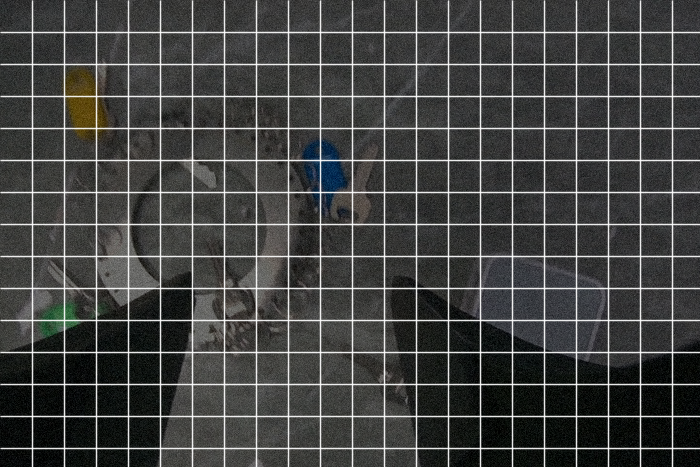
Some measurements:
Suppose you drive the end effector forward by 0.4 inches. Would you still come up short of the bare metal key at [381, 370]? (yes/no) Yes
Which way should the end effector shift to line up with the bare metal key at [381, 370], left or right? right
